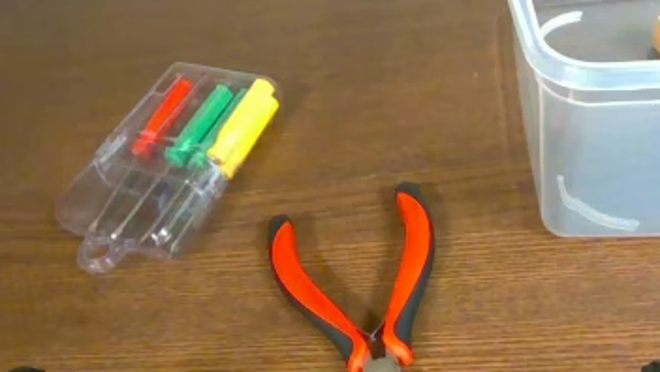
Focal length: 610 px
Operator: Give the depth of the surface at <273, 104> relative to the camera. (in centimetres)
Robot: 32.3 centimetres, roughly.
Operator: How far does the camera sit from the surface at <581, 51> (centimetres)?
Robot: It's roughly 31.7 centimetres from the lens.
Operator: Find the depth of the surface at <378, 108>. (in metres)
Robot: I'd estimate 0.320 metres.
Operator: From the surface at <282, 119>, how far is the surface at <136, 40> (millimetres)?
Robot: Roughly 148 millimetres in a straight line.
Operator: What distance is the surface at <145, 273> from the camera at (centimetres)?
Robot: Estimated at 28.1 centimetres.
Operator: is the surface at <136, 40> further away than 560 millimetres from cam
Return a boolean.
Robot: False
